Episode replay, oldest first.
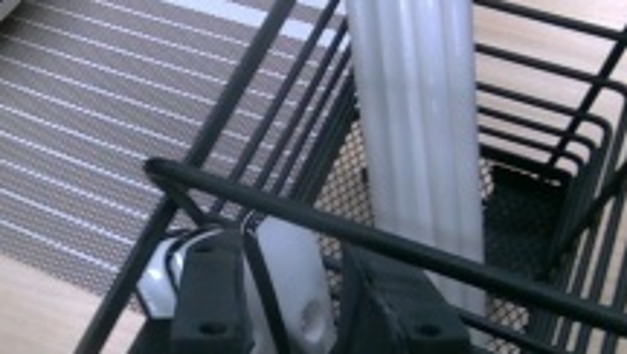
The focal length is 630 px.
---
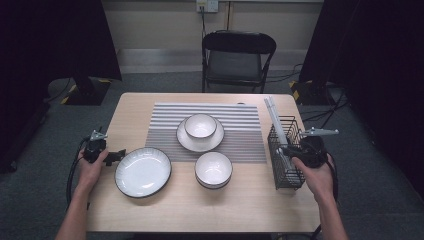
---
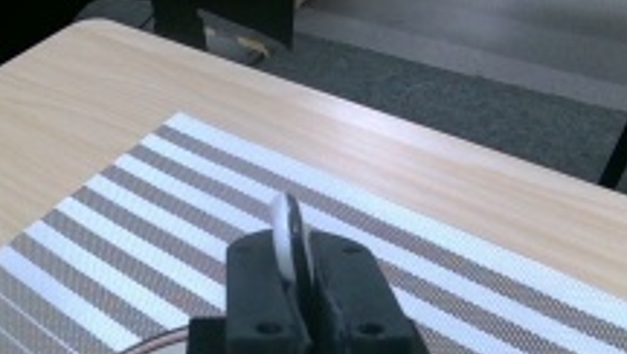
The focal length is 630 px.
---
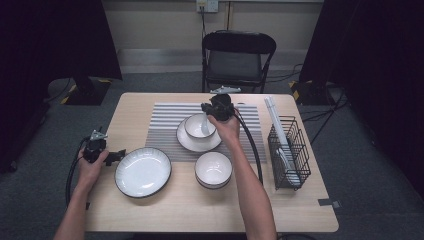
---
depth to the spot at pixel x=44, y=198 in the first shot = 0.26 meters
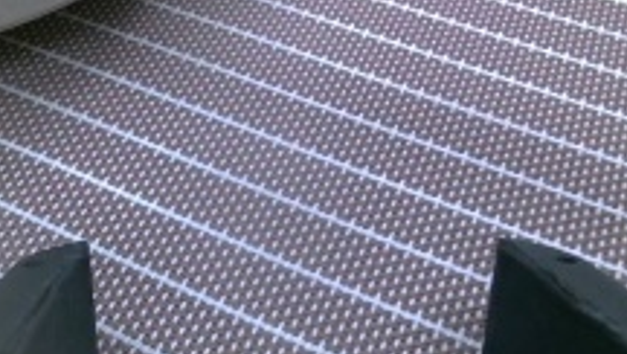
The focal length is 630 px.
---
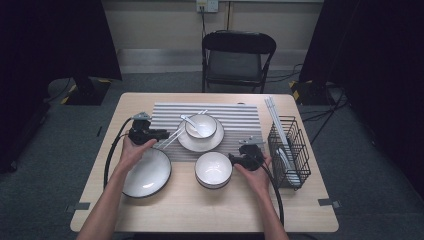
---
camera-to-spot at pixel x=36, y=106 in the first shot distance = 0.28 meters
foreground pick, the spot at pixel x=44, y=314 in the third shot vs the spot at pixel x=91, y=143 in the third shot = the spot at pixel x=44, y=314 in the third shot
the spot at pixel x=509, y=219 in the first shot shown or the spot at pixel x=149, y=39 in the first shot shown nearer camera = the spot at pixel x=509, y=219 in the first shot shown
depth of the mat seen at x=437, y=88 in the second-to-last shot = 0.15 meters
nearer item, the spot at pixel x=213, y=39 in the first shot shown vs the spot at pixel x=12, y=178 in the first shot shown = the spot at pixel x=12, y=178 in the first shot shown
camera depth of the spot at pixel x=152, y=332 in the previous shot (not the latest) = 0.11 meters
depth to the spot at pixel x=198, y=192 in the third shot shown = 0.35 meters
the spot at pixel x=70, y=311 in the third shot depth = 0.29 meters
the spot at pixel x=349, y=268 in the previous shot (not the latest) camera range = 0.12 meters
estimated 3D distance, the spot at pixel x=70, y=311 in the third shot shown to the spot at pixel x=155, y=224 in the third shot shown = 0.07 meters
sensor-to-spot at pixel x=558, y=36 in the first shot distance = 0.31 meters
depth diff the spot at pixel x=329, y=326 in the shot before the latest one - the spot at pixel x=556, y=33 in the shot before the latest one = -0.05 meters
